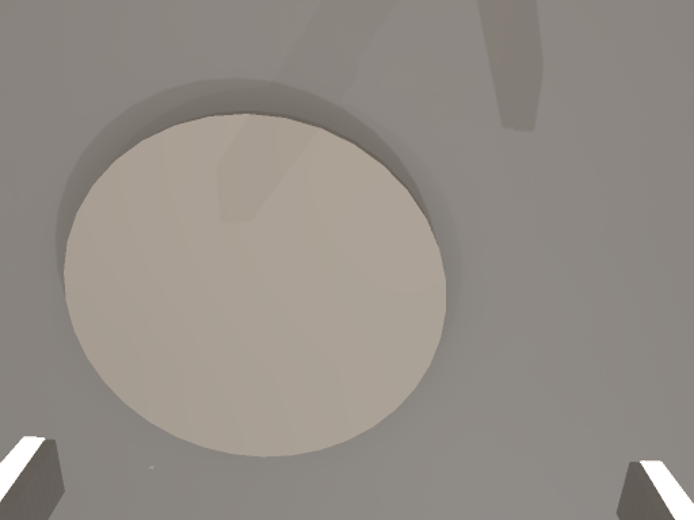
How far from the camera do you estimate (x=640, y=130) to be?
12.8cm

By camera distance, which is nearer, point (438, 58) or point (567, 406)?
point (438, 58)

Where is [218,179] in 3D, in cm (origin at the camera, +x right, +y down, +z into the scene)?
(-2.6, -1.7, 12.9)

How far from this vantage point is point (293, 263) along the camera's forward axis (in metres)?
0.136

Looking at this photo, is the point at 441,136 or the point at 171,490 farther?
the point at 171,490

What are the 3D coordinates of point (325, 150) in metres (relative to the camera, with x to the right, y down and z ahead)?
(-0.004, -0.022, 0.126)

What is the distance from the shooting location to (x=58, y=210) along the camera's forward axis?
5.35 inches

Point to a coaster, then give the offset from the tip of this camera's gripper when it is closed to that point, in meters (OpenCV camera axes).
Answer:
[255, 283], offset (-0.019, -0.034, 0.024)

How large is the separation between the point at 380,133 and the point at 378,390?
6.1cm

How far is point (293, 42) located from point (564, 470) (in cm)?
12.5

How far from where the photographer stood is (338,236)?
0.133m

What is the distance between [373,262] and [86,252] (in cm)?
6.2

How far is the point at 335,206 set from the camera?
0.131m

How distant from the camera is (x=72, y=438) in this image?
160 millimetres

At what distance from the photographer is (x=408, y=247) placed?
134 millimetres

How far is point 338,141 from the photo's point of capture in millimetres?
125

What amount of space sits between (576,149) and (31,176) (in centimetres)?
11.5
